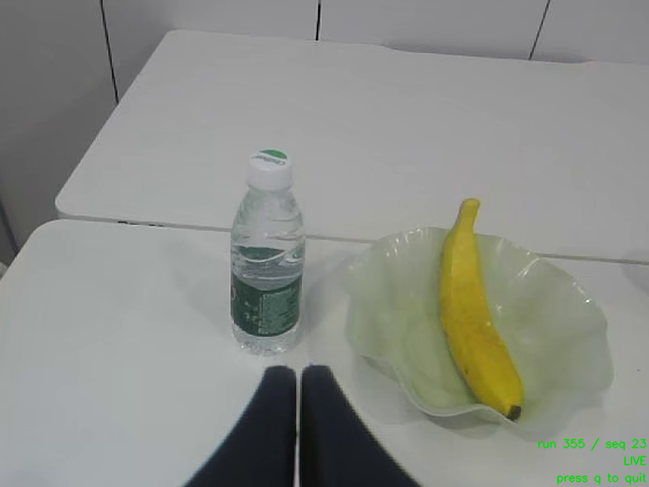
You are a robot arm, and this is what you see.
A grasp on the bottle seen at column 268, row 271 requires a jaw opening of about 5.5 centimetres.
